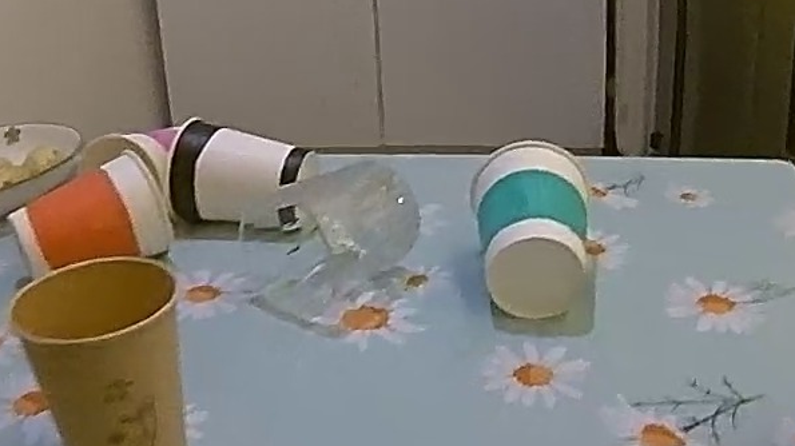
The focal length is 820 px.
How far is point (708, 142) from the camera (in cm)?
125.1
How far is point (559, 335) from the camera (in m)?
0.43
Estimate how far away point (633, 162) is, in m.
0.65
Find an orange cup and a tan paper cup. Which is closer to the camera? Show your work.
Orange cup: at (114, 208), depth ≈ 51.1 cm
Tan paper cup: at (114, 431), depth ≈ 31.5 cm
Comparison: 31.5 < 51.1
Answer: tan paper cup
